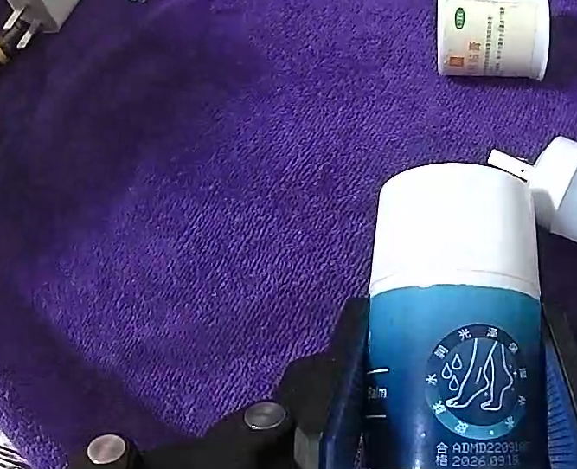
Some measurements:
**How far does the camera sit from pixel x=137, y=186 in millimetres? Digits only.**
166

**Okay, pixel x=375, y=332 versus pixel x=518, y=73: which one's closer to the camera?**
pixel x=375, y=332

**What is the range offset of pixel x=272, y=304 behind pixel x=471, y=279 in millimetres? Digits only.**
47

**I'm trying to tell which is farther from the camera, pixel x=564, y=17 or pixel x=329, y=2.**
pixel x=329, y=2

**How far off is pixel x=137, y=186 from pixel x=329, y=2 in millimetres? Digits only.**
90

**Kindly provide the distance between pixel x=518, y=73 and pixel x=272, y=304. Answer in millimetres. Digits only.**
93

